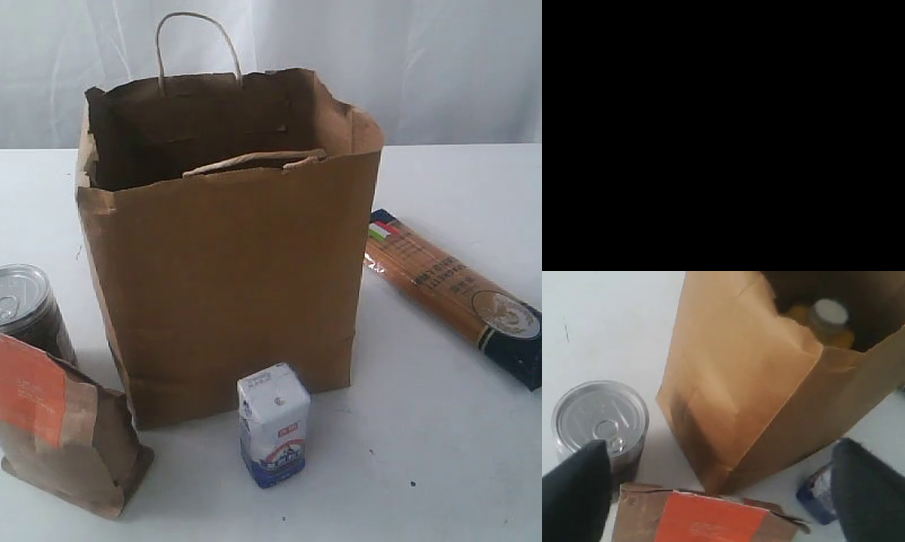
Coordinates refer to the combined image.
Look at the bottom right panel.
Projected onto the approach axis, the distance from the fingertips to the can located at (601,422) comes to 0.17 m.
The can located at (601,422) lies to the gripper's left.
